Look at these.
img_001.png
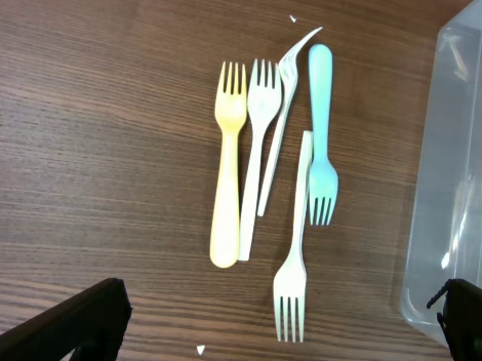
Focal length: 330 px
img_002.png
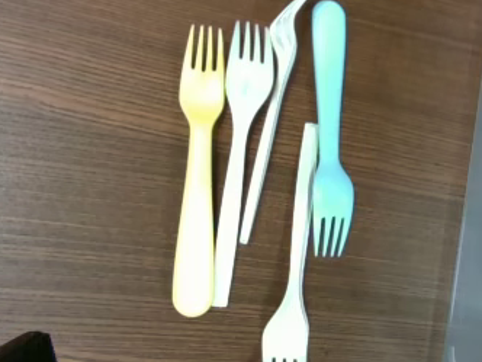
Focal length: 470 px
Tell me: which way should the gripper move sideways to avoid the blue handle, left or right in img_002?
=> left
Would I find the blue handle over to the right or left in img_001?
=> right
